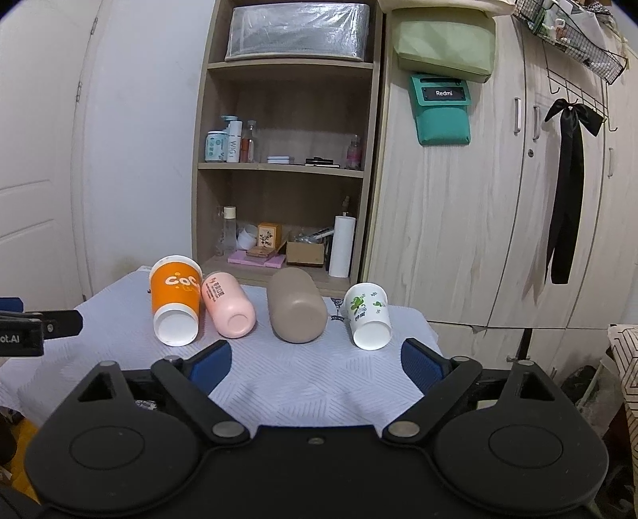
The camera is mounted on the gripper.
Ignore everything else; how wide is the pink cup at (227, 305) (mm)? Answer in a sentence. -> The true width of the pink cup at (227, 305) is 56 millimetres.
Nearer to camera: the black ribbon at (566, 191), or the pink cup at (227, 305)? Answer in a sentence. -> Between the pink cup at (227, 305) and the black ribbon at (566, 191), the nearer to the camera turns out to be the pink cup.
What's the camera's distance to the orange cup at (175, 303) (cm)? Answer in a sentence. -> Measured from the camera, the orange cup at (175, 303) is 33.3 centimetres away.
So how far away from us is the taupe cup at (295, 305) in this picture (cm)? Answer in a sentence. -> The taupe cup at (295, 305) lies at roughly 36.2 centimetres from the camera.
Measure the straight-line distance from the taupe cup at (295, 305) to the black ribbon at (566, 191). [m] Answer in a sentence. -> distance from the taupe cup at (295, 305) to the black ribbon at (566, 191) is roughly 0.675 metres
